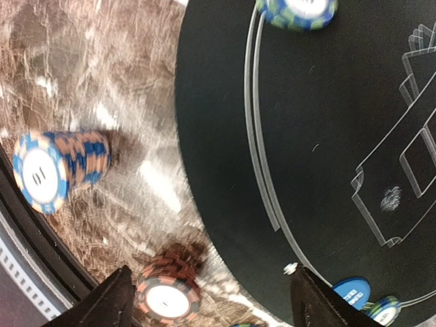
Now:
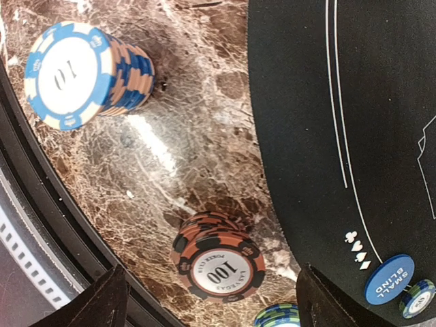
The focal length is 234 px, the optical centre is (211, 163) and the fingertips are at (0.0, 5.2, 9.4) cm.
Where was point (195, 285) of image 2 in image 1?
[151, 310]
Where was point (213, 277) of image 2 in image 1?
[163, 305]
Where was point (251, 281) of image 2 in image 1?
[190, 309]
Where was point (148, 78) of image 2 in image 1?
[104, 158]
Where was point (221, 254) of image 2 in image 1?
[165, 288]
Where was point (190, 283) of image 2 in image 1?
[147, 309]
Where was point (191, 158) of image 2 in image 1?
[144, 215]
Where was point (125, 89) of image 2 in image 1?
[84, 175]
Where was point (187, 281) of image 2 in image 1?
[145, 307]
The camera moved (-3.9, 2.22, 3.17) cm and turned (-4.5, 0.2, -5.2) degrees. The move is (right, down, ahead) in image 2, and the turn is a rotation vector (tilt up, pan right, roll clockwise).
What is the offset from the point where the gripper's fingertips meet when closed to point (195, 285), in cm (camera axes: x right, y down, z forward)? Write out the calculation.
Same point in image 1: (151, 310)
Lens distortion: too large to triangulate
Depth ≈ 9.9 cm
Right of the camera ≈ -0.8 cm
Down from the camera ≈ 5.7 cm
From the fingertips = (right, down, depth) − fingertips = (-0.8, 5.7, 9.9) − (0.0, 5.2, 9.4) = (-0.8, 0.5, 0.5) cm
Between the fingers? yes
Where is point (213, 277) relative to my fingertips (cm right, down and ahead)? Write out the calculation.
Same point in image 1: (163, 305)
Lens distortion: too large to triangulate
Depth ≈ 9.7 cm
Right of the camera ≈ 0.1 cm
Down from the camera ≈ 5.1 cm
From the fingertips = (right, down, depth) − fingertips = (0.1, 5.1, 9.7) − (0.0, 5.2, 9.4) = (0.1, -0.1, 0.3) cm
Between the fingers? yes
